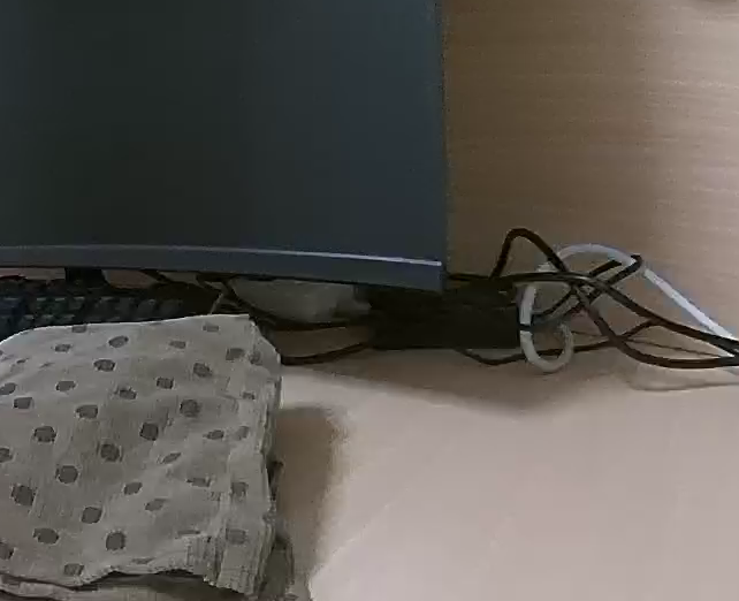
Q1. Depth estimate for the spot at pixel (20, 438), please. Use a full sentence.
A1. By my estimate, the spot at pixel (20, 438) is 36 centimeters from the camera.

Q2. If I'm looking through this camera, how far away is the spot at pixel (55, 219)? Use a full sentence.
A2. The distance from the camera to the spot at pixel (55, 219) is 57 centimeters.

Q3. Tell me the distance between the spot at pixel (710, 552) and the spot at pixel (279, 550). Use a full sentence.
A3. The 3D distance between the spot at pixel (710, 552) and the spot at pixel (279, 550) comes to 20 centimeters.

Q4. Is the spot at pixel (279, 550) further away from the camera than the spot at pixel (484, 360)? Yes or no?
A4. no

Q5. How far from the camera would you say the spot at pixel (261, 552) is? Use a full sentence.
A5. The camera is separated from the spot at pixel (261, 552) by 33 centimeters.

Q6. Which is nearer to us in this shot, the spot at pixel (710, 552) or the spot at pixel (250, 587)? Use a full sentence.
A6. Between the spot at pixel (710, 552) and the spot at pixel (250, 587), the lens is nearest to the spot at pixel (250, 587).

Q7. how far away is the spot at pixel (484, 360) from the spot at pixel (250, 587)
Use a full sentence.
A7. The vector from the spot at pixel (250, 587) to the spot at pixel (484, 360) has a length of 31 centimeters.

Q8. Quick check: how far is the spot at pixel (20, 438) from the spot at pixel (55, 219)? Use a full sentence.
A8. The spot at pixel (20, 438) and the spot at pixel (55, 219) are 25 centimeters apart.

